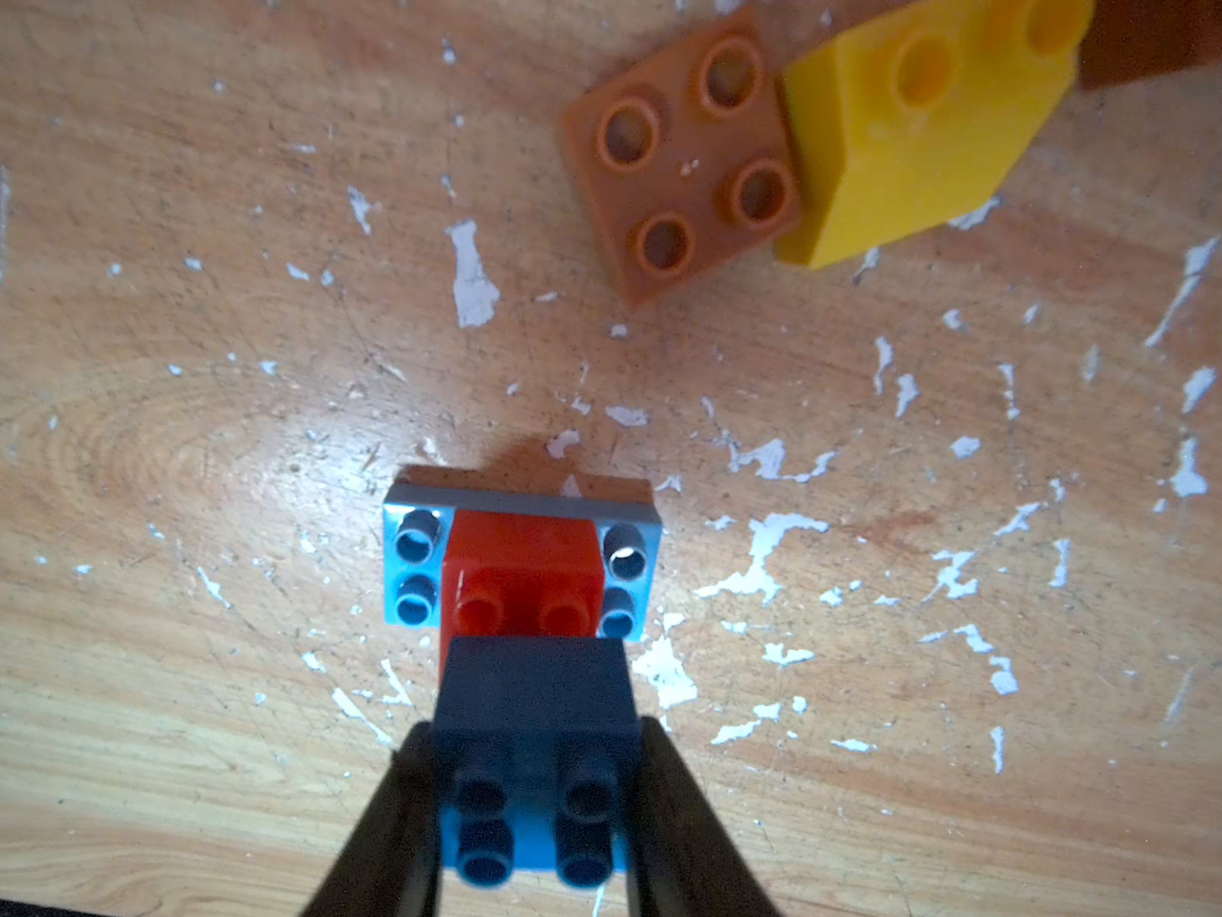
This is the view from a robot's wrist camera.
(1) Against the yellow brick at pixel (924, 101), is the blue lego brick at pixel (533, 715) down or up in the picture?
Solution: Down.
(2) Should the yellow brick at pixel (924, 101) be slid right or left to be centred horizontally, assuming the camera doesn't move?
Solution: Left.
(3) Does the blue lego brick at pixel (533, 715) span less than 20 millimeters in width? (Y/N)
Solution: N.
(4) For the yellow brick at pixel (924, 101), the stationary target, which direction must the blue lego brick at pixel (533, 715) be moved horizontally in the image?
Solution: Right.
